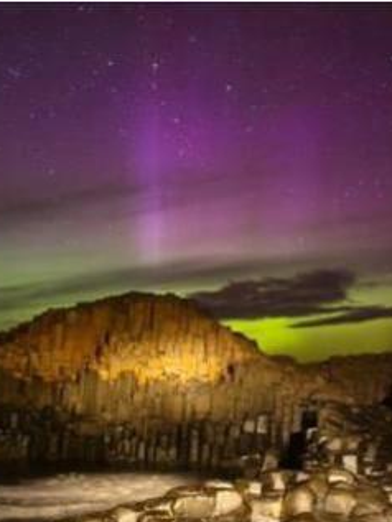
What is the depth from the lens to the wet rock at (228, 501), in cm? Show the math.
Edges: (214, 503), (242, 502)
Real size across the view ≈ 26.7 cm
Apparent size = sqrt((242 - 214)^2 + (503 - 502)^2) = 28 px
Focal length ≈ 980 px
Depth = focal length * real size / apparent size = 980 * 26.7 / 28 = 934.5 cm
